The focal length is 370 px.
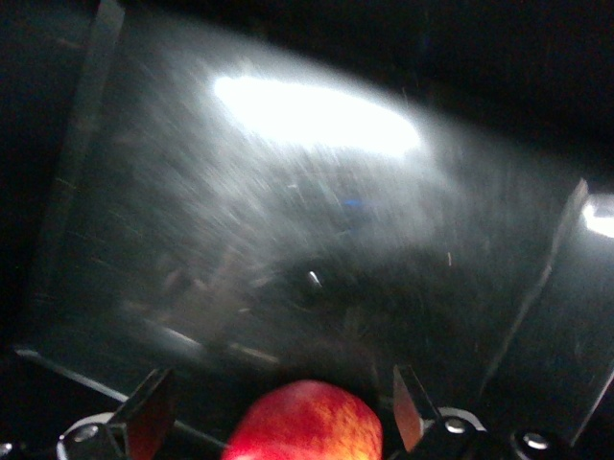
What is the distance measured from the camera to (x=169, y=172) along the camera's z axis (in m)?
0.192

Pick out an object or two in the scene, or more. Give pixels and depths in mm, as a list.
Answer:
- glossy box floor [288,192]: 186 mm
- apple [305,422]: 161 mm

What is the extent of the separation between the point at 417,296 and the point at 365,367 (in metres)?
0.047

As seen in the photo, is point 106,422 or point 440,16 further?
point 440,16

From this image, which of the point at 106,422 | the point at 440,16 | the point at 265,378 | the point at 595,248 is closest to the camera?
the point at 106,422

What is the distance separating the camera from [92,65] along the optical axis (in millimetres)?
190

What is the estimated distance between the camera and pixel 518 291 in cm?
17.8

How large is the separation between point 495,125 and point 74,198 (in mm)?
219

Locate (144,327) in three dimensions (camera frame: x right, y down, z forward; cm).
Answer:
(-9.2, 5.2, 20.6)

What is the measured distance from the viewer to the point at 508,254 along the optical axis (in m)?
0.176

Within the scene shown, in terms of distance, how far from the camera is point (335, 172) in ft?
0.596

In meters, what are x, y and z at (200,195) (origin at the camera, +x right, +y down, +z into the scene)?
(-0.056, -0.020, 0.192)

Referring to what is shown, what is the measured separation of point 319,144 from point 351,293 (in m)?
0.076

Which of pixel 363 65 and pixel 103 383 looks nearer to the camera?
pixel 363 65

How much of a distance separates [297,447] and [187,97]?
0.556 ft

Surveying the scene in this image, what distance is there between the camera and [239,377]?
0.202 meters

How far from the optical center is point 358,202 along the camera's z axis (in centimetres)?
18.2

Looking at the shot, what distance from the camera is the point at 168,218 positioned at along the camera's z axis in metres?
0.196
